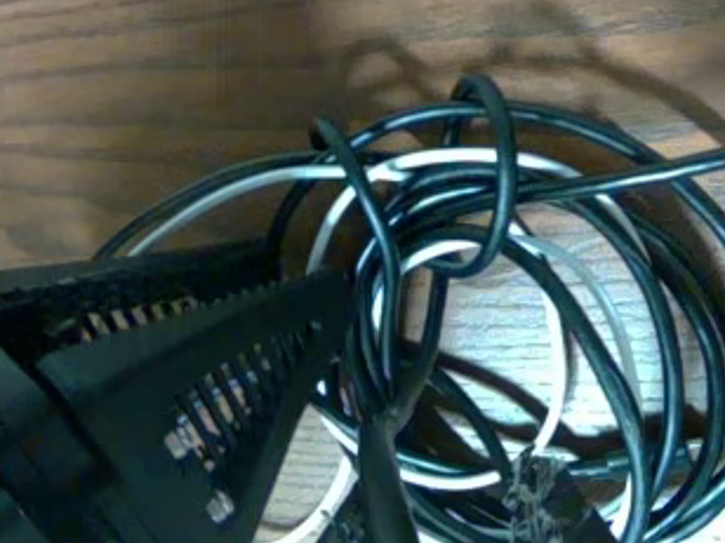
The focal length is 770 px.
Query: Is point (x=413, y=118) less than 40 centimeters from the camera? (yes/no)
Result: Yes.
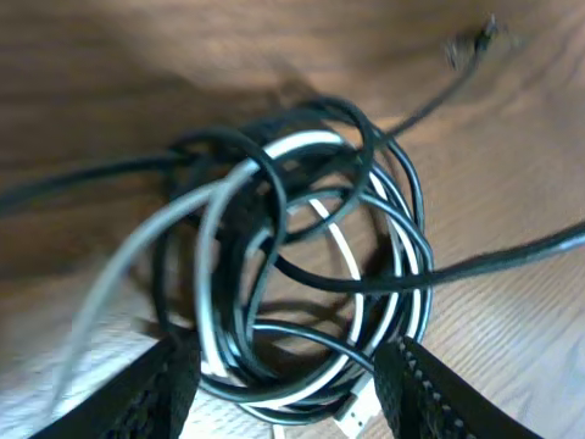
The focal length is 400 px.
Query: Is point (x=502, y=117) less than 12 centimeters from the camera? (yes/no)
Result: No.
